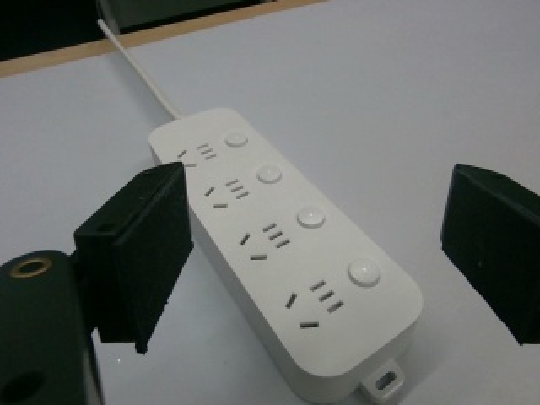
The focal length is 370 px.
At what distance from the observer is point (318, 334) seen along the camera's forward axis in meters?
0.153

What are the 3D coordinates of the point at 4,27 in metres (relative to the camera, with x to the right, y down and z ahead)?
(-0.820, -0.541, 1.174)

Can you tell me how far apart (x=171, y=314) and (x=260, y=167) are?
0.099 m

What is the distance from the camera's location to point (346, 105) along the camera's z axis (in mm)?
337

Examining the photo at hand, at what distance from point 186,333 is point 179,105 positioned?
23.1cm

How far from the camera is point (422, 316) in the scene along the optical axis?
186 millimetres

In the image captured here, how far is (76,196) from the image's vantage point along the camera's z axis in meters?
0.267

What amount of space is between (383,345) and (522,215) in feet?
0.298

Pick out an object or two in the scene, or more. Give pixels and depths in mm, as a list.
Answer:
- strip (287, 245): 186 mm

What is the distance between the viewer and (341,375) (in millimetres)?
142

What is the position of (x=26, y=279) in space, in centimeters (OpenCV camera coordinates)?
(-4.5, 1.4, 6.9)

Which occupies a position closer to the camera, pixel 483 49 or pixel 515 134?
pixel 515 134

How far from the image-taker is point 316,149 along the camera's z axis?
292 mm

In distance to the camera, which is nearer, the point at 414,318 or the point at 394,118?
the point at 414,318

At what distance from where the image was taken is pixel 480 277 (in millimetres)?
91

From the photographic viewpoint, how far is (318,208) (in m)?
0.201

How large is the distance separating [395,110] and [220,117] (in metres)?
0.163

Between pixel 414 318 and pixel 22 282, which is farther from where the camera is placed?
pixel 414 318
